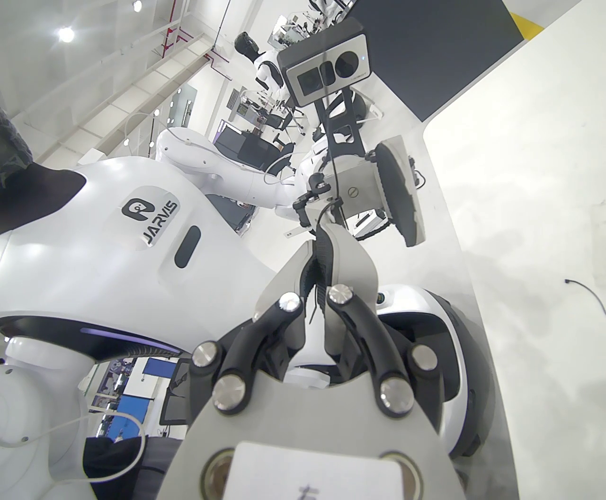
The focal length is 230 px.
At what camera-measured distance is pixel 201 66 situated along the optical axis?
18.231 feet

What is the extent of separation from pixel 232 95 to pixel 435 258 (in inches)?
246.41

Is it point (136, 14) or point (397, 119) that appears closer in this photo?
point (397, 119)

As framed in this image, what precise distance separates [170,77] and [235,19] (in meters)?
1.99

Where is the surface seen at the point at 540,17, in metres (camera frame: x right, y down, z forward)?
(1.441, -1.422, 1.240)

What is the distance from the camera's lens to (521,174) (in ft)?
1.24

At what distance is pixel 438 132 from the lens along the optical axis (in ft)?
1.89

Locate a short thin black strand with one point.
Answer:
(590, 289)

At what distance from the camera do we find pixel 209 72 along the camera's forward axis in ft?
18.61

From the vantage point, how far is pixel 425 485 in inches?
1.72

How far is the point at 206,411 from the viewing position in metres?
0.06

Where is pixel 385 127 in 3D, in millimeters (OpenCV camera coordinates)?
(708, -1083, 2154)

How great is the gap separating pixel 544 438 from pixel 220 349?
0.39 m

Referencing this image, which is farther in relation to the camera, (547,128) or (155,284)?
(547,128)

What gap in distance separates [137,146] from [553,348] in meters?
6.79

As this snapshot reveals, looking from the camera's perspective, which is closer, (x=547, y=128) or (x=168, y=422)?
(x=547, y=128)

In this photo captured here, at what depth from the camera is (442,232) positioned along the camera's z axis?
1.19 metres

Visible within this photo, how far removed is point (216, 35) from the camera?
529.4 centimetres
